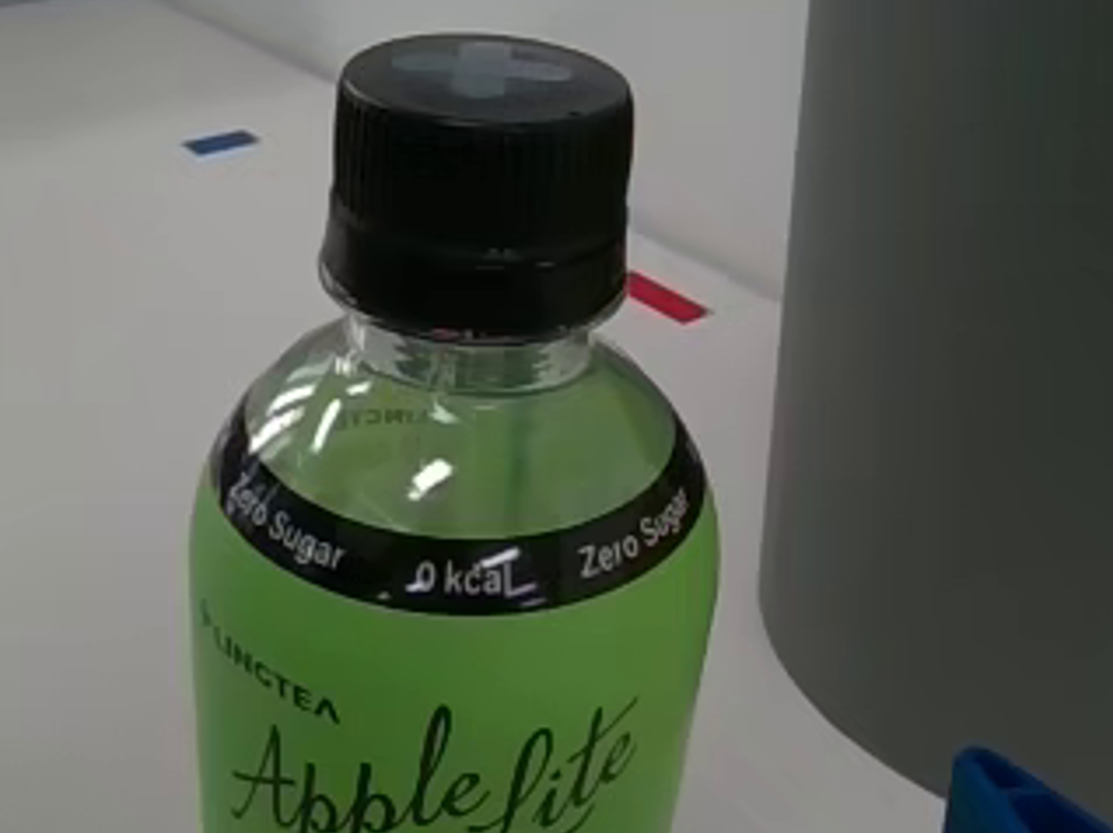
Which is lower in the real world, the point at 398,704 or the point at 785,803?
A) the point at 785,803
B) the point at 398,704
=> A
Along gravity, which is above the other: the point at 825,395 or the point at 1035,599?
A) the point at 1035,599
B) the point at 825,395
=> B
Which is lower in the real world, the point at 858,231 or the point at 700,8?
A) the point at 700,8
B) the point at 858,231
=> A
